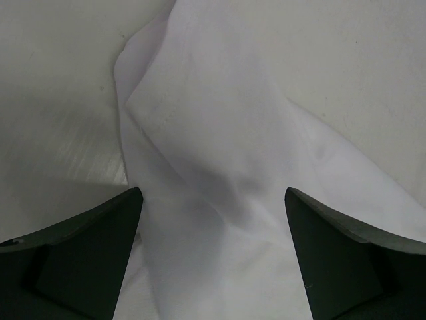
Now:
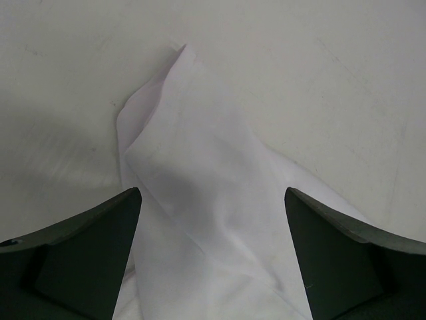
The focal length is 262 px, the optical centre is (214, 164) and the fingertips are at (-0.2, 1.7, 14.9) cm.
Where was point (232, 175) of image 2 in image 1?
[251, 132]
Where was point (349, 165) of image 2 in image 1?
[381, 123]
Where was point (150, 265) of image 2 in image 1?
[159, 229]
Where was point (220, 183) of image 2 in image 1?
[235, 144]
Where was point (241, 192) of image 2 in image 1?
[260, 152]
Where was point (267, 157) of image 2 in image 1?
[291, 112]
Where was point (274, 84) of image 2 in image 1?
[302, 23]
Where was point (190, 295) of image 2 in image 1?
[206, 262]
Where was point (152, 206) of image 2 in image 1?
[160, 167]
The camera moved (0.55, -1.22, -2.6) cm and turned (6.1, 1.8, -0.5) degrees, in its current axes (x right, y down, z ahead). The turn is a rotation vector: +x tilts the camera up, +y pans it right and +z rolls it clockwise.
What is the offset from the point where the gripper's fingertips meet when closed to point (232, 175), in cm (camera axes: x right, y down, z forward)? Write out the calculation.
Same point in image 1: (251, 132)
Lens distortion: small
With the camera's turn undone = (251, 132) rotated by (-6.1, -1.8, 0.5) degrees = (243, 160)
Parallax in y = 160 − 175 = -15 px
Pixels from centre = 160 − 164 = -4 px
Depth = (focal length × move down − pixels from centre × move ahead) ÷ parallax = (262 × (-1.22) − (-4) × (-2.6)) ÷ (-15) = (-319.64 − 10.4) ÷ (-15) = -330.04 ÷ (-15) = 22.0 cm
Right of the camera = (x − centre x) × depth ÷ focal length = (232 − 214) × 22.0 ÷ 262 = 1.5 cm
Down from the camera = (y − centre y) × depth ÷ focal length = (175 − 164) × 22.0 ÷ 262 = 0.9 cm
From the fingertips = (right, down, depth) − fingertips = (1.5, 0.9, 22.0) − (-0.2, 1.7, 14.9) = (1.7, -0.8, 7.1) cm
Between the fingers? no
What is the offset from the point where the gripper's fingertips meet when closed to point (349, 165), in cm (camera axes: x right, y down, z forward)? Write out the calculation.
Same point in image 1: (381, 123)
Lens distortion: small
With the camera's turn undone = (381, 123) rotated by (-6.1, -1.8, 0.5) degrees = (368, 153)
Parallax in x = 368 − 349 = 19 px
Pixels from centre = 368 − 214 = 154 px
Depth = (focal length × move right − pixels from centre × move ahead) ÷ parallax = (262 × 0.55 − 154 × (-2.6)) ÷ 19 = (144.1 − (-400.4)) ÷ 19 = 544.5 ÷ 19 = 28.7 cm
Right of the camera ≈ 15.0 cm
Down from the camera ≈ 0.2 cm
From the fingertips = (right, down, depth) − fingertips = (15.0, 0.2, 28.7) − (-0.2, 1.7, 14.9) = (15.2, -1.5, 13.8) cm
Between the fingers? no
